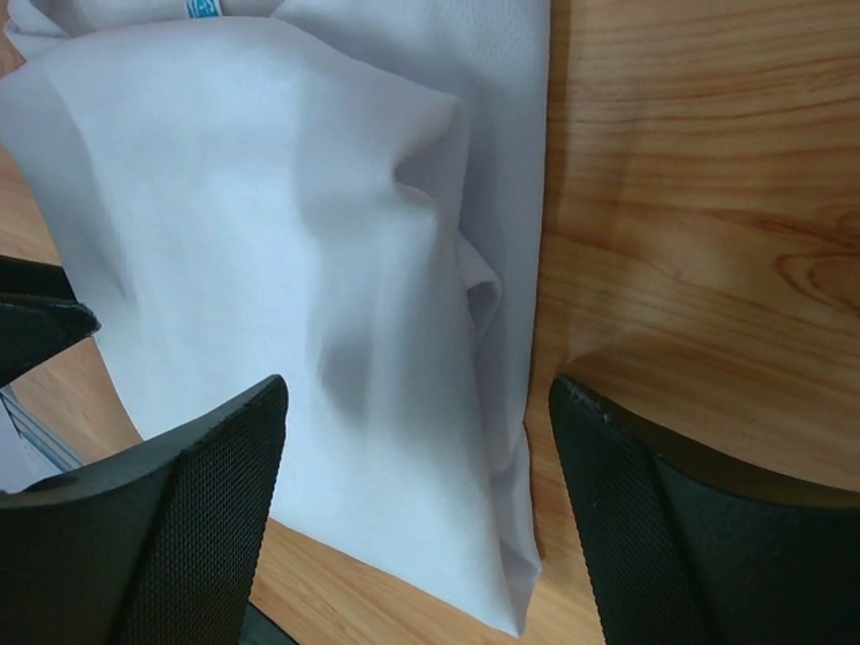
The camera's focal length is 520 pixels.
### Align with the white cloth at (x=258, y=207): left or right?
left

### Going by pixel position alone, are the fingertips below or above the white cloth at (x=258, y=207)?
below

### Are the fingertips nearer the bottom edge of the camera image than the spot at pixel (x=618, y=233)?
yes

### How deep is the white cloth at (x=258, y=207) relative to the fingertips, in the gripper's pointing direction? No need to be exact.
0.04 m

